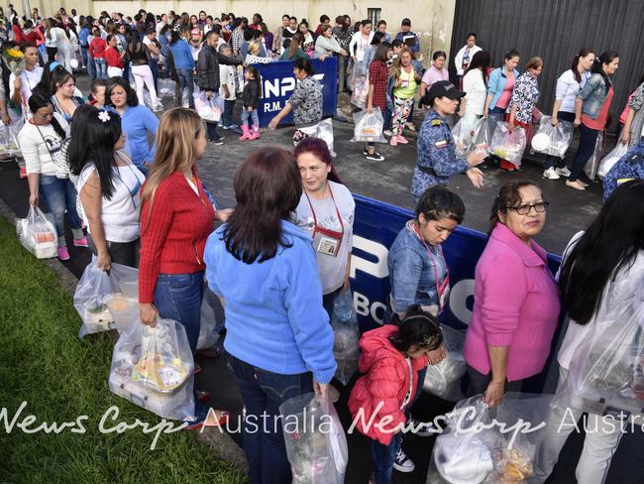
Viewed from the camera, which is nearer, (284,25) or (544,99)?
(544,99)

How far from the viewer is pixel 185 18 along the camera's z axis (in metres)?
15.4

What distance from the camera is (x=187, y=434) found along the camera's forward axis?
127 inches

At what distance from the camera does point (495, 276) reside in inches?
99.7

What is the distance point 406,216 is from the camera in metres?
3.42

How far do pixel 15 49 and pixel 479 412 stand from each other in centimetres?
857

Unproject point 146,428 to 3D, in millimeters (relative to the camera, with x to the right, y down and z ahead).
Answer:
(-1068, 1134, 3254)

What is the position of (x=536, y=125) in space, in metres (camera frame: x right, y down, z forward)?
(3.91, -2.12, 9.78)

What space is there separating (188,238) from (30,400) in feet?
5.53

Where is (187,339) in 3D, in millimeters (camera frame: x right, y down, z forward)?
(-791, 575, 3156)

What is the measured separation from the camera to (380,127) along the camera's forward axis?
8625mm

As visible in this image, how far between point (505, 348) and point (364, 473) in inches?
44.6

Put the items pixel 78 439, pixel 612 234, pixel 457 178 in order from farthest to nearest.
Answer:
pixel 457 178, pixel 78 439, pixel 612 234

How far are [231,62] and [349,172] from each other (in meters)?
3.60

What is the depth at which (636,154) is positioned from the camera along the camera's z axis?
398 cm

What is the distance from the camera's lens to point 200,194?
2990mm

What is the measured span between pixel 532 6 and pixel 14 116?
959 centimetres

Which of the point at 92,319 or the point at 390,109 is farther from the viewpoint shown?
the point at 390,109

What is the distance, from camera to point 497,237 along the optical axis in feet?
8.64

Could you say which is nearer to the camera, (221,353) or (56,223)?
(221,353)

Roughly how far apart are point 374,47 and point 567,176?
18.2 feet

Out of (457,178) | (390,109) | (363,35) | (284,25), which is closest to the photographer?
(457,178)

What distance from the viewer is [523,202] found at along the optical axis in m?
2.64
